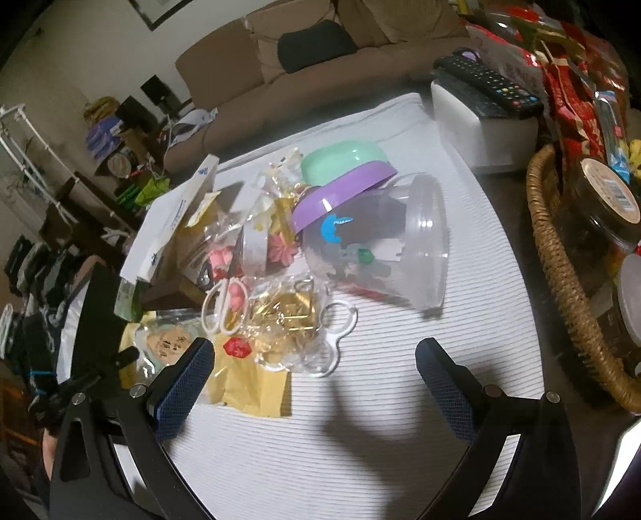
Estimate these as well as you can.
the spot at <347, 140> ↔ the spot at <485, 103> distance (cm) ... 24.7
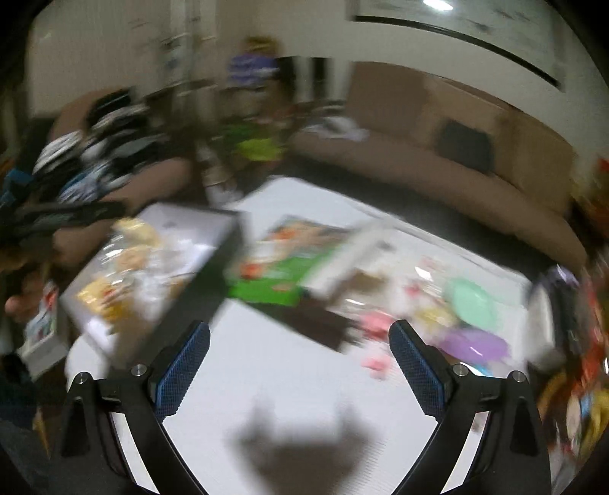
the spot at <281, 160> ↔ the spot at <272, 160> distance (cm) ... 7.6
